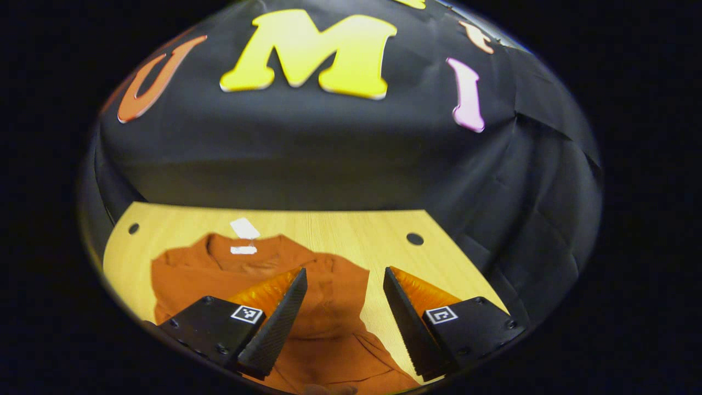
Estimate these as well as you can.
What's the distance from my viewpoint to the point at column 227, row 283? (in m) Format: JSON Answer: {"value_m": 0.201}
Say the depth of the point at column 220, row 294. (in m) Format: JSON Answer: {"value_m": 0.178}
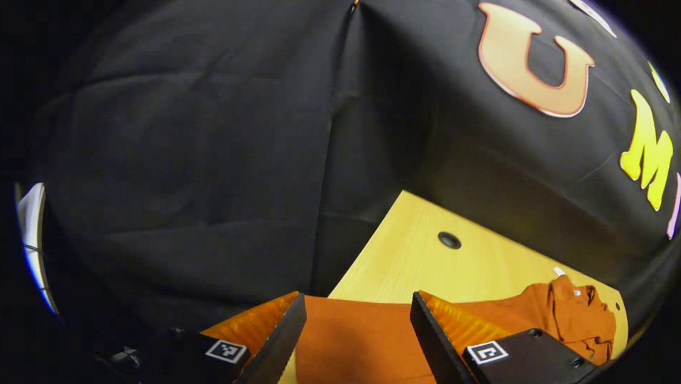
What's the distance from my viewpoint to the point at column 378, row 250? (in m) Format: JSON Answer: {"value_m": 0.334}
Say the depth of the table near column 407, row 254. (in m) Format: JSON Answer: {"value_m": 0.337}
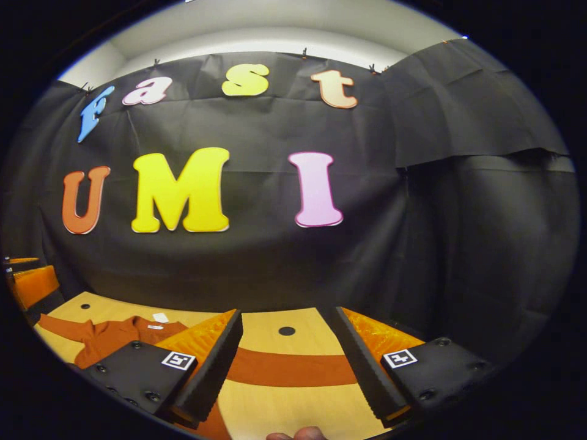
What's the distance from my viewpoint to the table near column 262, row 327? (in m) Format: JSON Answer: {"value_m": 0.561}
Say the depth of the point at column 251, row 205. (in m) Format: JSON Answer: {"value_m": 0.655}
